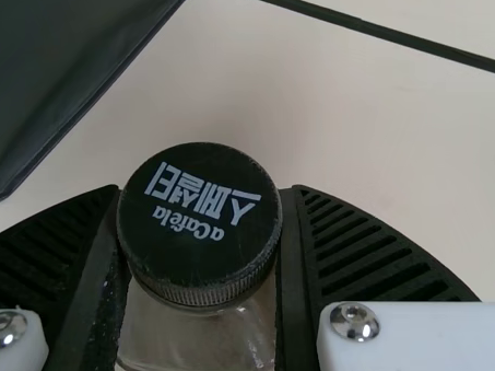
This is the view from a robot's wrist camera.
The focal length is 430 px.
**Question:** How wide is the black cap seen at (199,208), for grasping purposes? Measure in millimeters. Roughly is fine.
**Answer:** 39 mm

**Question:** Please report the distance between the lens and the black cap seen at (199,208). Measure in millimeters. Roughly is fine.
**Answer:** 103 mm

